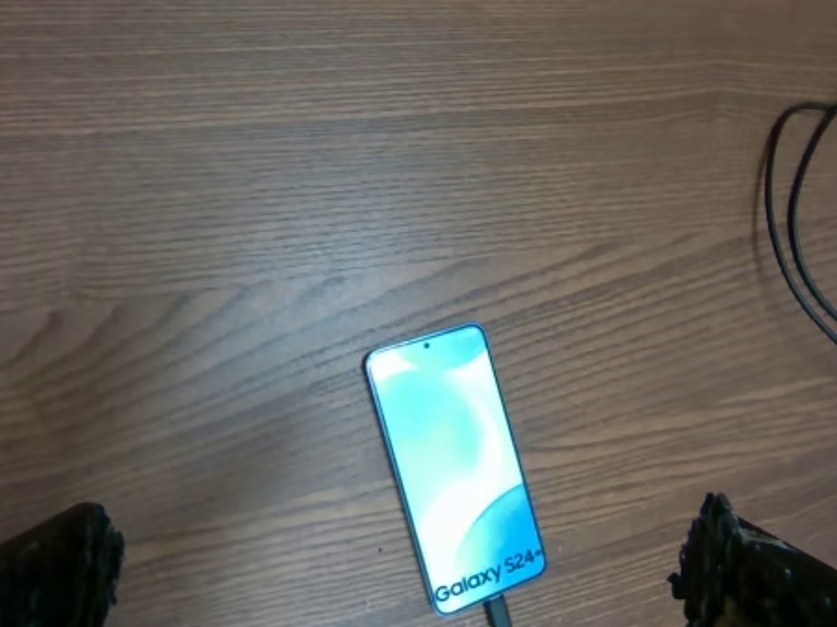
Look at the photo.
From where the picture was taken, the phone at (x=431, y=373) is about 35.2 cm away.
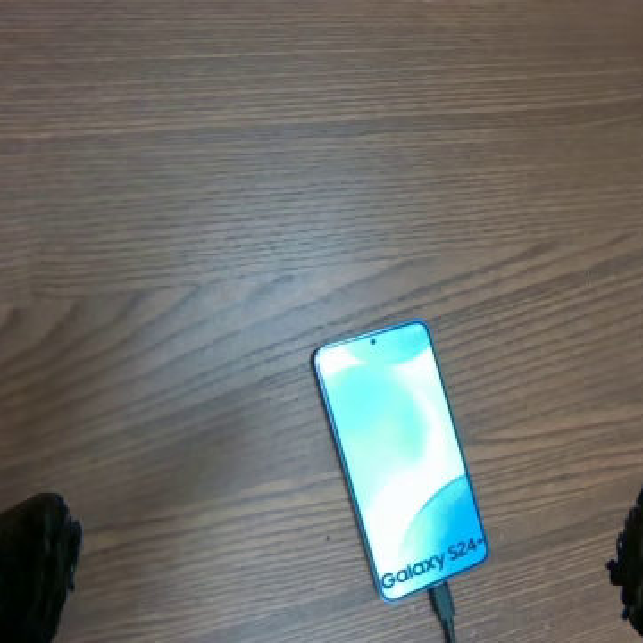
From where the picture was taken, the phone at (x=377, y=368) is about 35.2 cm away.
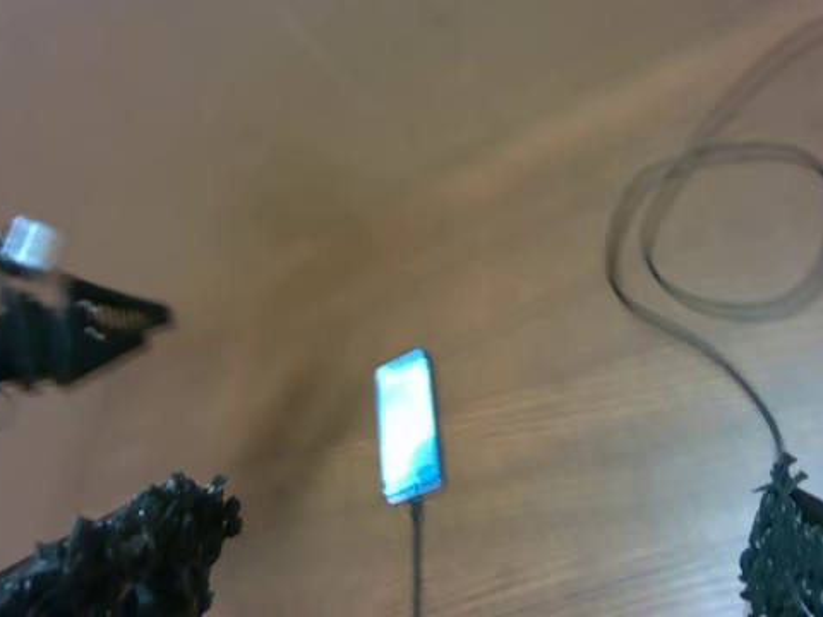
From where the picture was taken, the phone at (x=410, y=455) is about 59.9 cm away.
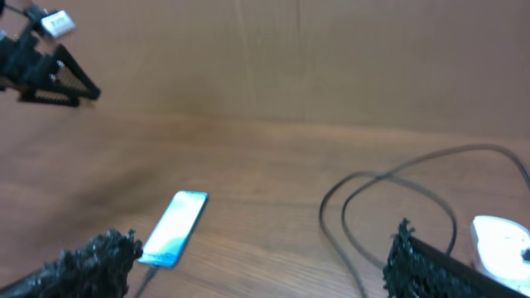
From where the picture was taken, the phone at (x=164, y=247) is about 48.0 cm away.
